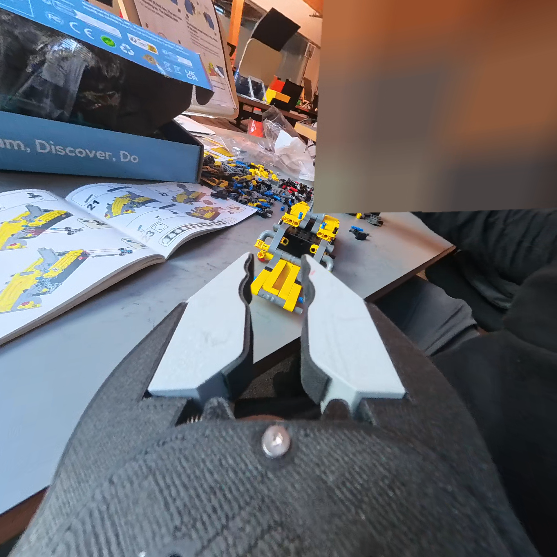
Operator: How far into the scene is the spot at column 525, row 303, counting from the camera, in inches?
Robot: Approx. 8.5 inches.
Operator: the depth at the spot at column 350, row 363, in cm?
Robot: Approx. 7.1 centimetres.
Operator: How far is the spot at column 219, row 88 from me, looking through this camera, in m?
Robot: Approx. 0.607 metres.
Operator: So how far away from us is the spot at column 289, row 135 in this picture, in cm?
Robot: Approx. 56.6 centimetres.
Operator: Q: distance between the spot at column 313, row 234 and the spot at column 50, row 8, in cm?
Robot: Approx. 30.4 centimetres.
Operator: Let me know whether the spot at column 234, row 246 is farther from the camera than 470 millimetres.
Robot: Nope.
